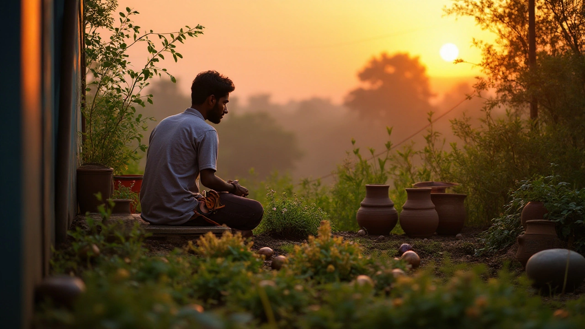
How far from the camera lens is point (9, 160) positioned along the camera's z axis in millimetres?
2084

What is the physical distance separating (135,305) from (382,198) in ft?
17.3

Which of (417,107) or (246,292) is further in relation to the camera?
(417,107)

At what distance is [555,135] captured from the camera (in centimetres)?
675

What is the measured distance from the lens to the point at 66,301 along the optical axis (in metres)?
2.06

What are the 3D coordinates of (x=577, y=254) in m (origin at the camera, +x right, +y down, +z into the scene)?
(2.28, 0.72, 3.89)

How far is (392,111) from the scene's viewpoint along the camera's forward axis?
2853 centimetres

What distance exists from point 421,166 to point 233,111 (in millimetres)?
26202

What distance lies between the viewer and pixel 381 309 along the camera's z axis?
189 cm

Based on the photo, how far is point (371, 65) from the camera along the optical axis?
30.1 meters

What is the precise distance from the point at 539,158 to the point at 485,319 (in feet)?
18.6

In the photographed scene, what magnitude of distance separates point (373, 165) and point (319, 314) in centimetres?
698

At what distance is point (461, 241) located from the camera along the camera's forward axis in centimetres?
612

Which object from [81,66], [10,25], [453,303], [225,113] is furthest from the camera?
[81,66]

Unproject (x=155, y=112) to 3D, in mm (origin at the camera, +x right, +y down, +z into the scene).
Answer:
(-8294, -3133, 29328)

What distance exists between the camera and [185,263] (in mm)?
2717

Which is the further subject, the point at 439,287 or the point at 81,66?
the point at 81,66

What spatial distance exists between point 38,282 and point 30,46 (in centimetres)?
112

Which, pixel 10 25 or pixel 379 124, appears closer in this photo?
pixel 10 25

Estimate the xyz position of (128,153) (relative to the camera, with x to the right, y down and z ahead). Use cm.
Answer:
(-211, -14, 623)

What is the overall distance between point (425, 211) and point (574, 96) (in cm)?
267

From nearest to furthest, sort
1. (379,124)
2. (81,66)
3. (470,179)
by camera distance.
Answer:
(81,66) < (470,179) < (379,124)

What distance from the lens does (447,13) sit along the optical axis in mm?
8016
